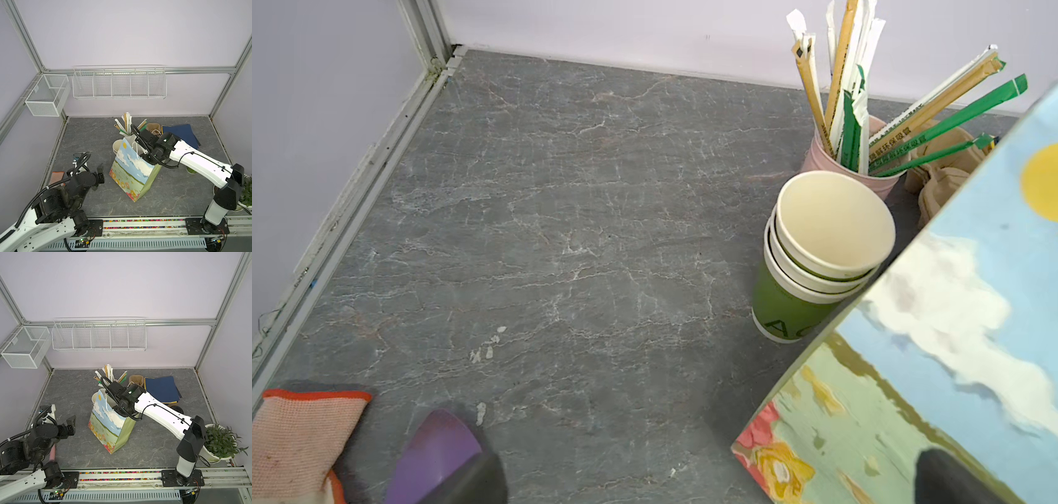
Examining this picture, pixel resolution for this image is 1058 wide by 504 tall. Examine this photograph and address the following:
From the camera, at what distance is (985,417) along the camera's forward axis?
0.528ft

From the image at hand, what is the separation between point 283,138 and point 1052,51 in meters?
1.01

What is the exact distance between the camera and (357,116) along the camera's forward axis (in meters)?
0.54

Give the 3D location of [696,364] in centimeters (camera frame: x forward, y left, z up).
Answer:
(38.2, -4.1, -9.5)

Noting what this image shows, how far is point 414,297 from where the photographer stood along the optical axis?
41.4cm

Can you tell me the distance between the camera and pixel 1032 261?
15.0 cm

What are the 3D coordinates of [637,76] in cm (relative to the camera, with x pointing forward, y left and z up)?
(62.1, 2.2, 24.6)

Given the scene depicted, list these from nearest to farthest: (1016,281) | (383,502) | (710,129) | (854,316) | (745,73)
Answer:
(1016,281) < (854,316) < (383,502) < (710,129) < (745,73)

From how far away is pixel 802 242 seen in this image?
28.6 centimetres

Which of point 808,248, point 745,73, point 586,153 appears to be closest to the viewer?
point 808,248

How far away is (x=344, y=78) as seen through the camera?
517 mm

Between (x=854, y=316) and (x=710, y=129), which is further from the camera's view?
(x=710, y=129)

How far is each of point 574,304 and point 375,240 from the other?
210 mm

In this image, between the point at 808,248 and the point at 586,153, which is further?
the point at 586,153

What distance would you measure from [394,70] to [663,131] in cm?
36.8

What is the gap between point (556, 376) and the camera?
37.5 cm

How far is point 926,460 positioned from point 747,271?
35.6cm

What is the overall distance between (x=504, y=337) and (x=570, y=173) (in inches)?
7.81

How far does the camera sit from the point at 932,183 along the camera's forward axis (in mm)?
442

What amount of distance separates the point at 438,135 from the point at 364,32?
0.475ft

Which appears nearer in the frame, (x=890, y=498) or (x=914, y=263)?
(x=914, y=263)

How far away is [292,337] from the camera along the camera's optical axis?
40.5 cm

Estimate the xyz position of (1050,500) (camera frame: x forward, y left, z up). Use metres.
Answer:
(0.151, -0.158, -0.093)
